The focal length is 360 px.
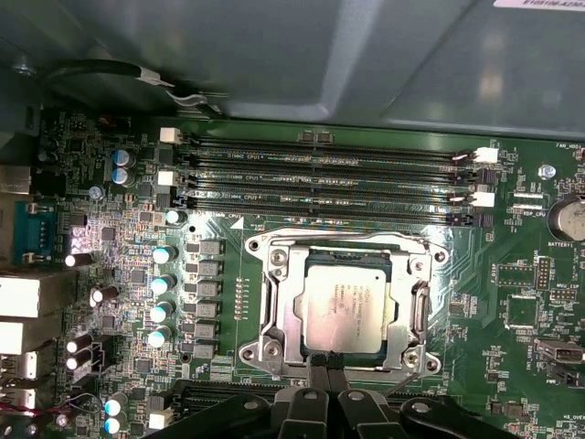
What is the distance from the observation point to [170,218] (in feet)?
0.578

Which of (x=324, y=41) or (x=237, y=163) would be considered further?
(x=237, y=163)

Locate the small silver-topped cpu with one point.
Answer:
(352, 310)

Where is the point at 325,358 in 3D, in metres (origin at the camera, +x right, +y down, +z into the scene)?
(0.015, 0.054, 0.149)

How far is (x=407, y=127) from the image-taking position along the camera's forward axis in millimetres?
179

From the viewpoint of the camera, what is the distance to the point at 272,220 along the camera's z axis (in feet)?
0.603

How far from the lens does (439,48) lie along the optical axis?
10.2cm

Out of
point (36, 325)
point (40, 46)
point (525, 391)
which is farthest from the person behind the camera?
point (525, 391)

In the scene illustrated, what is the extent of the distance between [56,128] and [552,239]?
0.261 m

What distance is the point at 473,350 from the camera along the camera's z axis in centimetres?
18.5

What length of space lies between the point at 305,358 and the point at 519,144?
15.4cm

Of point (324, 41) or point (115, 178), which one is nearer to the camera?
point (324, 41)

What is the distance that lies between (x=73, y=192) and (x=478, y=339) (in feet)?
0.727

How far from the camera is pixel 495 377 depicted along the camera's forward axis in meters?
0.185

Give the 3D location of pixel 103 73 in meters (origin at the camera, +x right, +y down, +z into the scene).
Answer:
(-0.071, -0.058, 0.136)

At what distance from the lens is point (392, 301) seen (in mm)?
178

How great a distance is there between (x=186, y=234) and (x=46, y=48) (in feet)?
0.312

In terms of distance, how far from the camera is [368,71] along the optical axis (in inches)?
4.75
